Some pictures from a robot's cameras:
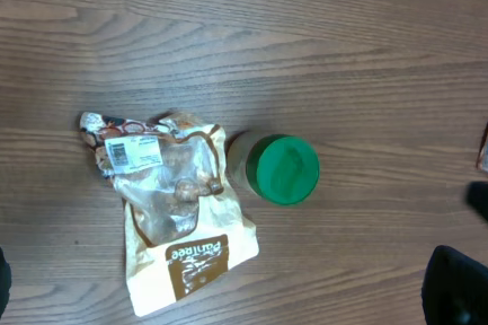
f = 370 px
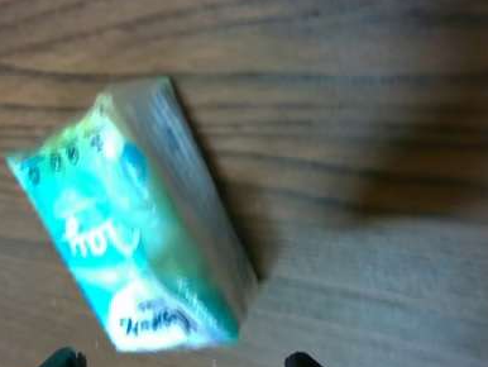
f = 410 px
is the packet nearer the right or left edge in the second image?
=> left
